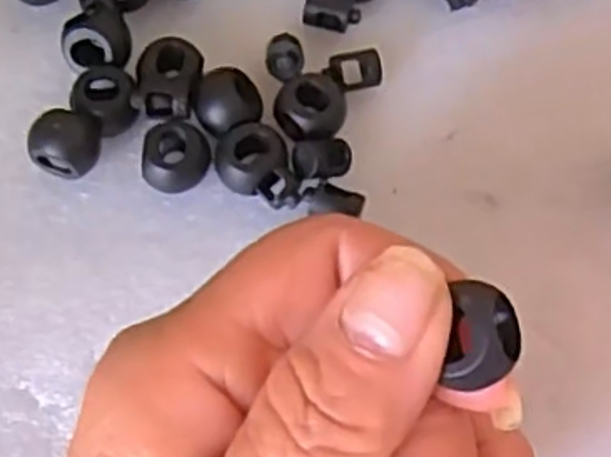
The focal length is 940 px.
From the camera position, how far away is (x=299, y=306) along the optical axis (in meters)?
0.159

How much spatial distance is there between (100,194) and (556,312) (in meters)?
0.116

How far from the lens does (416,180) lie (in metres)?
0.241

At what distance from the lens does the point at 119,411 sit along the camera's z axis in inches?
5.93

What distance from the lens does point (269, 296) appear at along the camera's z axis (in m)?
0.158

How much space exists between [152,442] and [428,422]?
5.0cm

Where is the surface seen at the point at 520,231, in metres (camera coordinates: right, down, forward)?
(0.053, 0.001, 0.240)

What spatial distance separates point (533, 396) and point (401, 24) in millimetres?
104

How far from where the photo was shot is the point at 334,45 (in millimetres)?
253

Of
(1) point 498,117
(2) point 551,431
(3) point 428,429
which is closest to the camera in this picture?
(3) point 428,429

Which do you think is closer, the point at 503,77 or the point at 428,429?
the point at 428,429

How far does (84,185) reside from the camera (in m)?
0.235

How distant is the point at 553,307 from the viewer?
0.233 m

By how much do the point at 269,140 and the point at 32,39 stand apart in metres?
0.075

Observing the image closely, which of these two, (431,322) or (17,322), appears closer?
(431,322)

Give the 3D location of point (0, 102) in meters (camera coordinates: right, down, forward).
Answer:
(-0.081, -0.034, 0.243)

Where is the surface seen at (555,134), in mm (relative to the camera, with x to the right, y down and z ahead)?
(63, -24, 249)

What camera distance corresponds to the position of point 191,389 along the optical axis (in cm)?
15.0

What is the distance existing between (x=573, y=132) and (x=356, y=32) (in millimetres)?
62

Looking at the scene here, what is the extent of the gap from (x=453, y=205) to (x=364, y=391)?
0.105m

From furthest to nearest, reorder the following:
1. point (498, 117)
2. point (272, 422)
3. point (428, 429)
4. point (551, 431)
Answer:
point (498, 117)
point (551, 431)
point (428, 429)
point (272, 422)

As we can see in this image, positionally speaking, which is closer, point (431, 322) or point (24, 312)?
point (431, 322)

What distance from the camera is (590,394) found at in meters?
0.223
